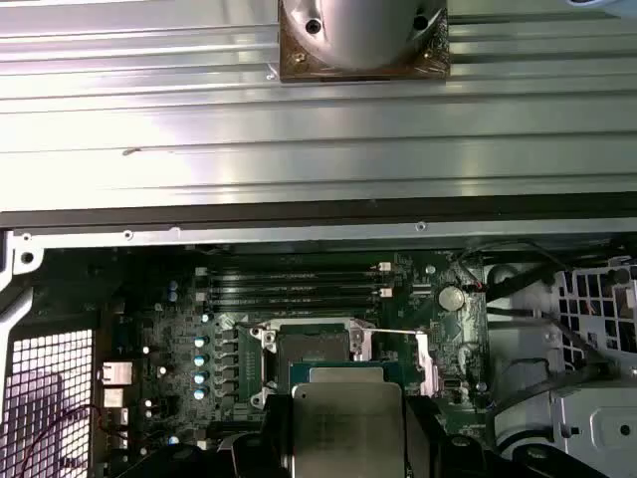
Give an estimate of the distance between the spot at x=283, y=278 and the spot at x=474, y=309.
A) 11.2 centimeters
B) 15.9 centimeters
B
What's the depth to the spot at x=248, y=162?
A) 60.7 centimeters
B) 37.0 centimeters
B
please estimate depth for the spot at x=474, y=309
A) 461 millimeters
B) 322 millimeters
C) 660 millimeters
B
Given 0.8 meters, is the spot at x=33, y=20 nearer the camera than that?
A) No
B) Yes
B
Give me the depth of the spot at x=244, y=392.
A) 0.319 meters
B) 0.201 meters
A
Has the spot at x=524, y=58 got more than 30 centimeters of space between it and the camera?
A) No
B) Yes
B
